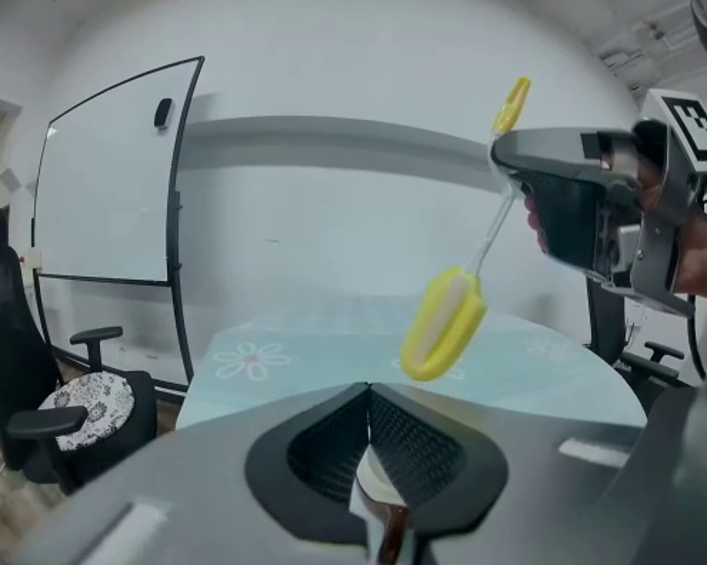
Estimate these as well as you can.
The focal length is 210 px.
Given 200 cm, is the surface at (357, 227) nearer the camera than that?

Yes.

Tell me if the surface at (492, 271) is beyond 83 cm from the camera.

Yes.

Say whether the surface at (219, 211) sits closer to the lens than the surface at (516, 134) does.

No.

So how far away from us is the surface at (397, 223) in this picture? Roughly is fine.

Around 102 cm.

